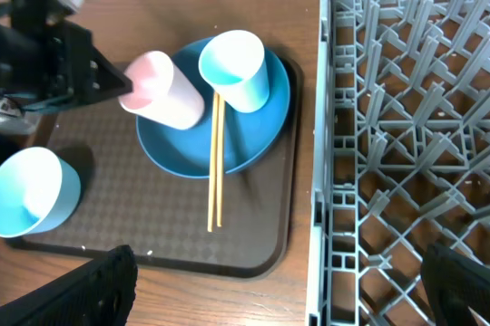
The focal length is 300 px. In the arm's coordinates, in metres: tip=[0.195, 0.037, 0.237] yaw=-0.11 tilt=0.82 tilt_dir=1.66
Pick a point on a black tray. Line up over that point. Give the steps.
Black tray: pixel (141, 209)
Going straight down, the gripper lands at: (311, 273)
Offset right in the image ~ -0.228 m
Offset up in the image ~ 0.078 m
Image right, in the arm's axes = (cos(yaw), sin(yaw)) = (cos(-0.11), sin(-0.11)) = (0.994, -0.110)
Image up, in the arm's axes = (-sin(yaw), cos(yaw)) = (0.110, 0.994)
Move = offset right * image right + offset up * image up = -0.228 * (0.994, -0.110) + 0.078 * (0.110, 0.994) = (-0.218, 0.103) m
Goal = tip + move = (0.195, 0.037) + (-0.218, 0.103) = (-0.023, 0.140) m
Length of the move = sqrt((-0.218)**2 + 0.103**2) = 0.241 m
Lined up to begin with (within 0.02 m)? 0.241 >= 0.02, so no
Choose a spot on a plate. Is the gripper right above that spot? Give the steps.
Plate: pixel (177, 148)
Going straight down, the gripper lands at: (311, 273)
Offset right in the image ~ -0.183 m
Offset up in the image ~ 0.159 m
Image right, in the arm's axes = (cos(yaw), sin(yaw)) = (cos(-0.11), sin(-0.11)) = (0.994, -0.110)
Image up, in the arm's axes = (-sin(yaw), cos(yaw)) = (0.110, 0.994)
Move = offset right * image right + offset up * image up = -0.183 * (0.994, -0.110) + 0.159 * (0.110, 0.994) = (-0.164, 0.178) m
Goal = tip + move = (0.195, 0.037) + (-0.164, 0.178) = (0.031, 0.215) m
Length of the move = sqrt((-0.164)**2 + 0.178**2) = 0.242 m
Lined up (within 0.02 m)? 0.242 >= 0.02, so no
